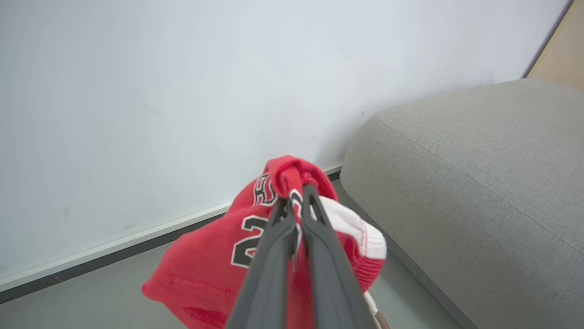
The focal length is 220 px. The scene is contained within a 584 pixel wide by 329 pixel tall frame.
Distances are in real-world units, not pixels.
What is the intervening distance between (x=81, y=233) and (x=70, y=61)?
1.060 ft

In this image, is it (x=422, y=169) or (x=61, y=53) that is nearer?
(x=61, y=53)

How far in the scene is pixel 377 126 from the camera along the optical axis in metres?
0.508

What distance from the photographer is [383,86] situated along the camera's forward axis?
66.0 cm

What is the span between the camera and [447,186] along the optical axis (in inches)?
15.31

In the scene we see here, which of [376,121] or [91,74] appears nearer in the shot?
[91,74]

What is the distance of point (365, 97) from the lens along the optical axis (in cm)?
64.0

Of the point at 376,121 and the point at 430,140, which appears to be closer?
the point at 430,140

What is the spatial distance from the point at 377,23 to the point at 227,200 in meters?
0.562

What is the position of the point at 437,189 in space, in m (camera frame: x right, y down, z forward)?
(0.267, 0.058, 0.401)

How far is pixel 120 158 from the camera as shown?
0.376 m

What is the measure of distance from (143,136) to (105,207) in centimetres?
16.5

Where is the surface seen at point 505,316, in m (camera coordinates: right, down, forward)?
(0.348, 0.257, 0.334)

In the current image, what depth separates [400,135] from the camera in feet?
1.530

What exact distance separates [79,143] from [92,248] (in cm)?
25.0

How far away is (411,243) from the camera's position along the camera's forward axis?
46.8 cm

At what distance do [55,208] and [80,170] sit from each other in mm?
87

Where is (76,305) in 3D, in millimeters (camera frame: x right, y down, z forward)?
(-433, 298, 421)

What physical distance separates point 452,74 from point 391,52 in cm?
38.4

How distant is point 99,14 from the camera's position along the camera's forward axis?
0.872 feet

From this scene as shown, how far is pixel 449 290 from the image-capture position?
0.420m
